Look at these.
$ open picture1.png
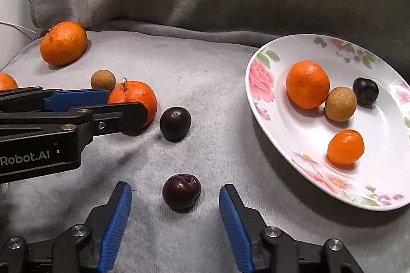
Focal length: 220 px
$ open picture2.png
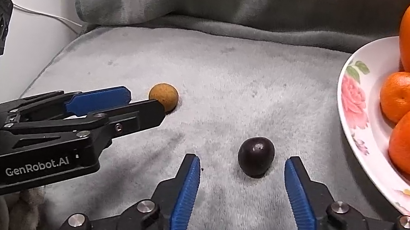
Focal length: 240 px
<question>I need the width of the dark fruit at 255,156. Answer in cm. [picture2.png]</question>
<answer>Roughly 2.2cm</answer>
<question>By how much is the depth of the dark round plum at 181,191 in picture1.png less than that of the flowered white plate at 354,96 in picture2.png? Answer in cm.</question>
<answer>2.5cm</answer>
